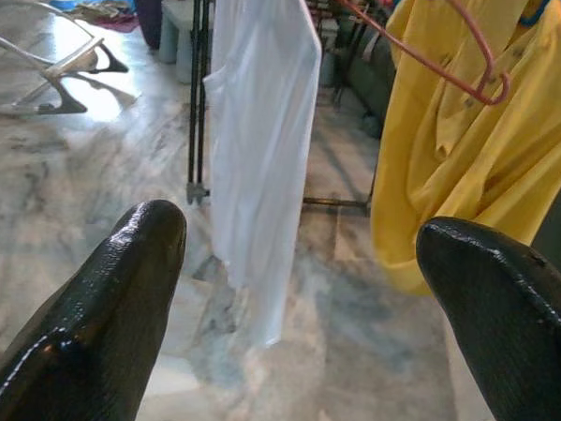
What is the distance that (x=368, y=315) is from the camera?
0.93 metres

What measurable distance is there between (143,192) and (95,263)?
111.7 centimetres

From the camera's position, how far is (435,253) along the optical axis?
0.09 meters

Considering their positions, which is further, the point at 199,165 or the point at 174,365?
the point at 199,165

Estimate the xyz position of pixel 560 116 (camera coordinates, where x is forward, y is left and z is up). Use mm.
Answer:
(522, -388, 130)

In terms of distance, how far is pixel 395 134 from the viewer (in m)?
0.71

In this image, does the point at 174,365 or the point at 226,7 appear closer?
the point at 226,7

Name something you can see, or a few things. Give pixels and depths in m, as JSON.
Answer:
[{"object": "white cloth", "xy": [261, 143], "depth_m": 0.506}]

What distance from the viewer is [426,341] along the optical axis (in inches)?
35.78

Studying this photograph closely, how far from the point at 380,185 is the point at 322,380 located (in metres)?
0.43

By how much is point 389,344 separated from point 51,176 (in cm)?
103.6

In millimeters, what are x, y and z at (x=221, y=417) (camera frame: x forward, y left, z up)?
(732, 113, -398)

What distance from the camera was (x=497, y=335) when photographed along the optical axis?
69 millimetres

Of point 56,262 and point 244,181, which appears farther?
point 56,262

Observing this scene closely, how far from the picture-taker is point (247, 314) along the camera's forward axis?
0.89 meters

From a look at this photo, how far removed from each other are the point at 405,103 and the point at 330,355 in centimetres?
55.1

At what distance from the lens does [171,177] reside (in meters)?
1.19

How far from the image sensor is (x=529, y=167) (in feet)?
1.87
